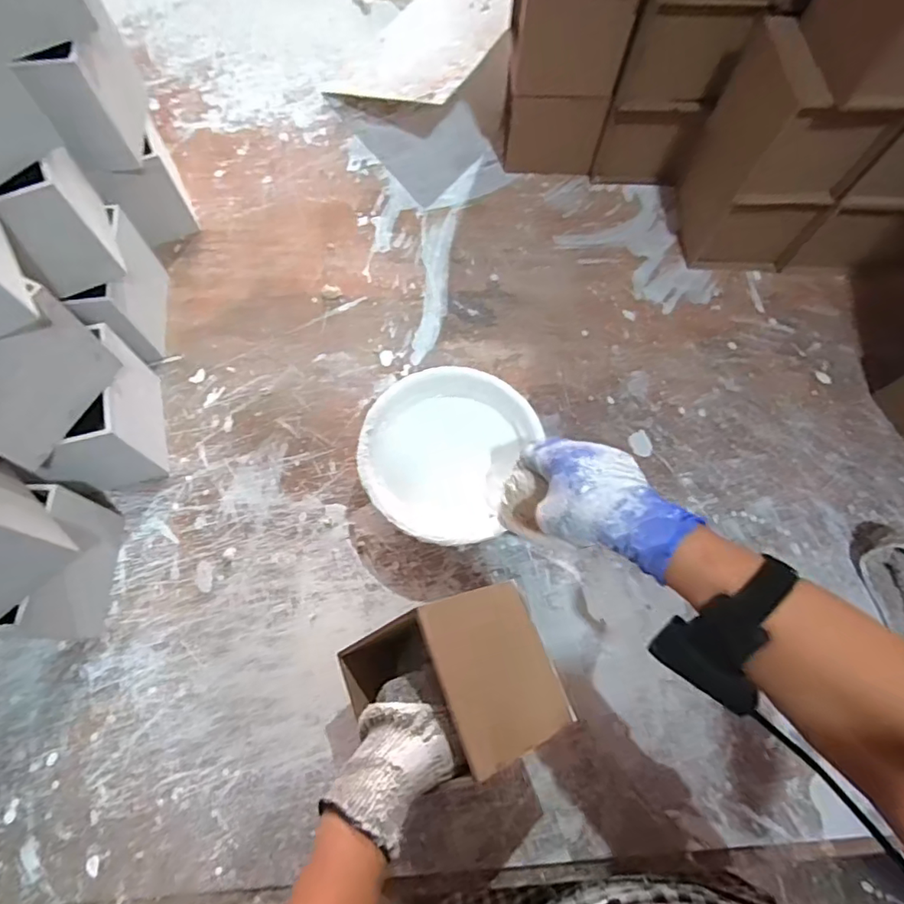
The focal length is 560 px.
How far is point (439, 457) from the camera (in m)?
0.524
